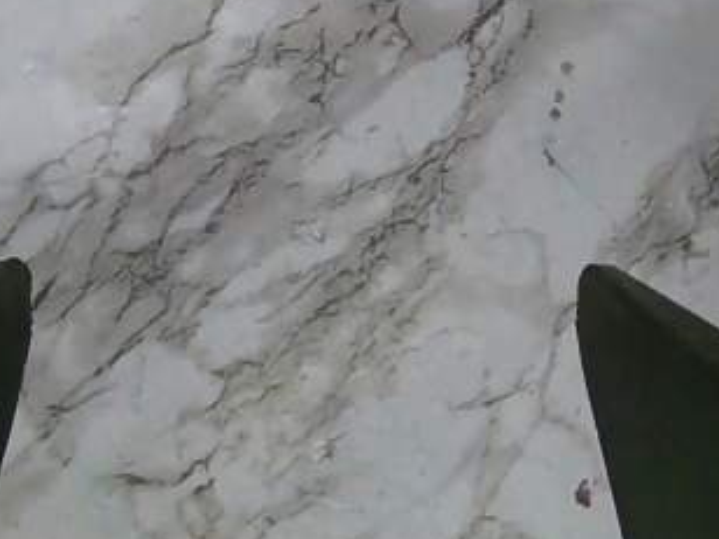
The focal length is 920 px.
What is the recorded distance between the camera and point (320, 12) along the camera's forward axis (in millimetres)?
295

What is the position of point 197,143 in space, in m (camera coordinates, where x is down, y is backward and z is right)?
(-0.039, -0.278, -0.050)

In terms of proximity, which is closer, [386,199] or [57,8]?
[57,8]

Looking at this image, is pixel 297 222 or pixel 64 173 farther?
pixel 297 222

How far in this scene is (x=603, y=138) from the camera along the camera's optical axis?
346 millimetres

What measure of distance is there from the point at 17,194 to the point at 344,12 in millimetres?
120

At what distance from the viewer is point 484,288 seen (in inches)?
12.69

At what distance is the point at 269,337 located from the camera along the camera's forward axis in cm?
28.8

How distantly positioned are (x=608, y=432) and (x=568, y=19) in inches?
9.33

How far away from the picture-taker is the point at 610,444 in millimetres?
135

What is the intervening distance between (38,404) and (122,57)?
10.3 centimetres

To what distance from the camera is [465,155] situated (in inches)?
12.57

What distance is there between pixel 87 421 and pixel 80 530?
0.03 meters

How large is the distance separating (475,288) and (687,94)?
127 mm

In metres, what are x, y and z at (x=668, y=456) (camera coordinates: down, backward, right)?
(0.022, -0.112, 0.037)

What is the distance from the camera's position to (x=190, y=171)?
10.90 inches

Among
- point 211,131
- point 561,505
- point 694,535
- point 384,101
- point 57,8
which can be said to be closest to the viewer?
point 694,535

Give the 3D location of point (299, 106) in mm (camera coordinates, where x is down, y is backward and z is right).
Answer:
(-53, -292, -19)

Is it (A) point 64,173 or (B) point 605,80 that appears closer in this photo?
(A) point 64,173

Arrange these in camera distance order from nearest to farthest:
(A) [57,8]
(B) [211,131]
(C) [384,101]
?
(A) [57,8]
(B) [211,131]
(C) [384,101]

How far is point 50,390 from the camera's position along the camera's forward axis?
260mm

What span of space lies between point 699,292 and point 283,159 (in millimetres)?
181

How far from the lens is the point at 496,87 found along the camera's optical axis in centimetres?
32.5
